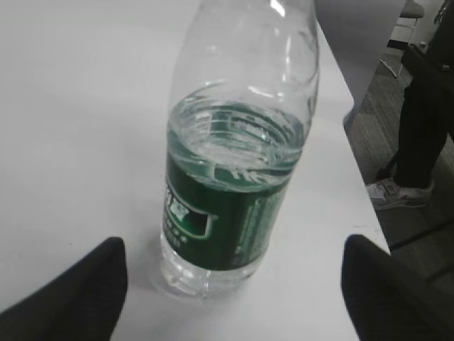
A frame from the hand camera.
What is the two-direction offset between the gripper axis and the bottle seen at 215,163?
0.8 cm to the left, then 2.3 cm up
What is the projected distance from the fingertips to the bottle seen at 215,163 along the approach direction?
Approximately 3.3 cm
